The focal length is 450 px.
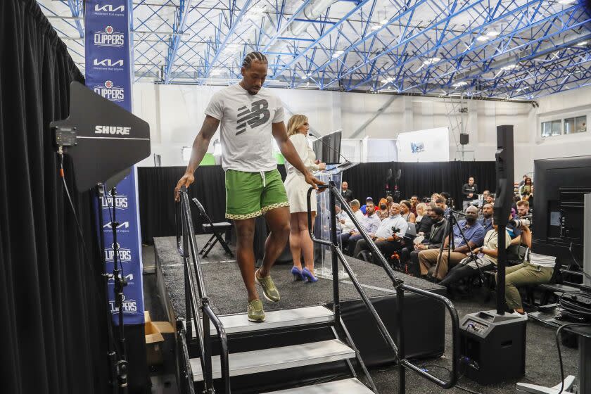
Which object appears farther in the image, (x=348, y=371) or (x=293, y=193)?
(x=293, y=193)

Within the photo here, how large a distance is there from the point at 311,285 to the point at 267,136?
1687mm

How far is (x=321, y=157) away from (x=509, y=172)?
75.7 inches

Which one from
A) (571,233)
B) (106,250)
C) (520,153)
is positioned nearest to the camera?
(571,233)

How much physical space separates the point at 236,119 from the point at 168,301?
1922 millimetres

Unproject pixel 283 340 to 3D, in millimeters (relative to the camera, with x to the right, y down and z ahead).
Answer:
(-82, 954, 2990)

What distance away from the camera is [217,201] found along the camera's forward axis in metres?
11.8

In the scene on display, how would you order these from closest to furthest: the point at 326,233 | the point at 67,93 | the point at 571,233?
1. the point at 571,233
2. the point at 67,93
3. the point at 326,233

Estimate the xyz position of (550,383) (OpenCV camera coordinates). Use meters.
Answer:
(1.82, 1.33, 3.21)

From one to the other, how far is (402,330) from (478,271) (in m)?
3.13

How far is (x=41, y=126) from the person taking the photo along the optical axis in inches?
73.8

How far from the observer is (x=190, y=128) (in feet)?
48.3

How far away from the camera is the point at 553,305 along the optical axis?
454 cm

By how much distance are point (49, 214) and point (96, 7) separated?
180 centimetres

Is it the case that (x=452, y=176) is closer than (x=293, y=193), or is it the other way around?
(x=293, y=193)

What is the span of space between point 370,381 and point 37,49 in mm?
2533

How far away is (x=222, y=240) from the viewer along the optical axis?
6465 millimetres

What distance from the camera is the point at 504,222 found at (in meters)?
2.88

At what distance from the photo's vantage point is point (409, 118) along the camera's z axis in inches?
690

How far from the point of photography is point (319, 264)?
476 centimetres

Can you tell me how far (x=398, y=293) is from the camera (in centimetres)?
233

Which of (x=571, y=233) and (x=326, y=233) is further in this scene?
(x=326, y=233)

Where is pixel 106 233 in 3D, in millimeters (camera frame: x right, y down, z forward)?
(-1345, 263, 3211)
